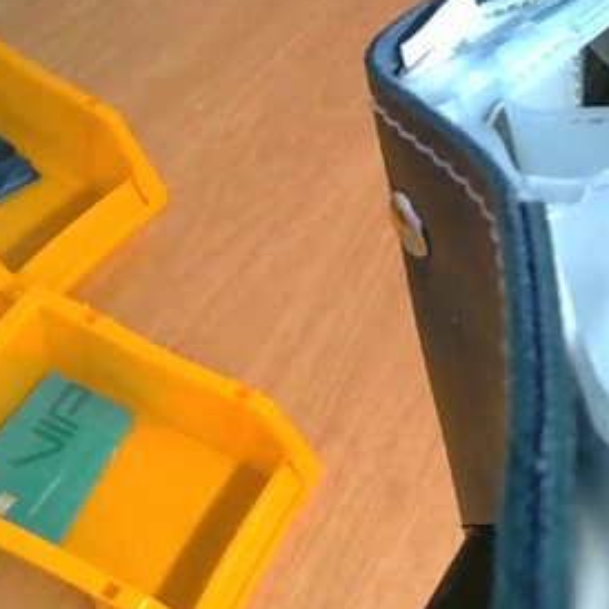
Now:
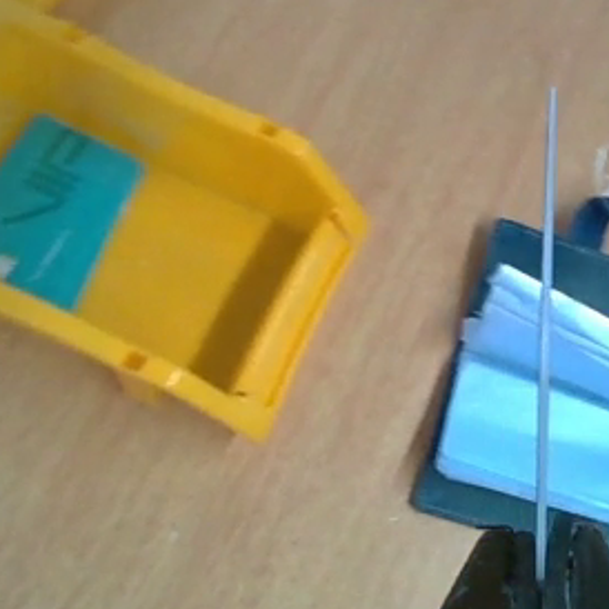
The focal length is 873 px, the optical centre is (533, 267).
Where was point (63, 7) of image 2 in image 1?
[85, 282]
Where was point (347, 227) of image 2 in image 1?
[301, 472]
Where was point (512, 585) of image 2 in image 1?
on the gripper
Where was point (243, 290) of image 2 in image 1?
[208, 525]
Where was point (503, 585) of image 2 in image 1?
on the gripper
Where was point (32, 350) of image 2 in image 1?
[20, 578]
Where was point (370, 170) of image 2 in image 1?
[326, 419]
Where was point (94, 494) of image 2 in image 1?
out of view
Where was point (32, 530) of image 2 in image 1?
out of view
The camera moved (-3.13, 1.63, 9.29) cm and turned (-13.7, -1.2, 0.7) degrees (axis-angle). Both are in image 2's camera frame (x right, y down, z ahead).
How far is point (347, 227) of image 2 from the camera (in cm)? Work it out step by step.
Same point in image 1: (301, 472)
Lens distortion: small
Corrected for the turn = (301, 472) rotated by (13.7, 1.2, -0.7) degrees = (328, 262)
Shift in y = 262 − 227 = 35 px
Pixels from centre = 262 − 267 = -5 px
Depth = (focal length × move down − pixels from centre × move ahead) ÷ shift = (873 × 1.63 − (-5) × 9.29) ÷ 35 = (1422.99 − (-46.45)) ÷ 35 = 1469.44 ÷ 35 = 42.0 cm
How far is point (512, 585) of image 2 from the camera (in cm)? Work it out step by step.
Same point in image 1: it moves with the camera, so can't triangulate
Depth ≈ 8.1 cm
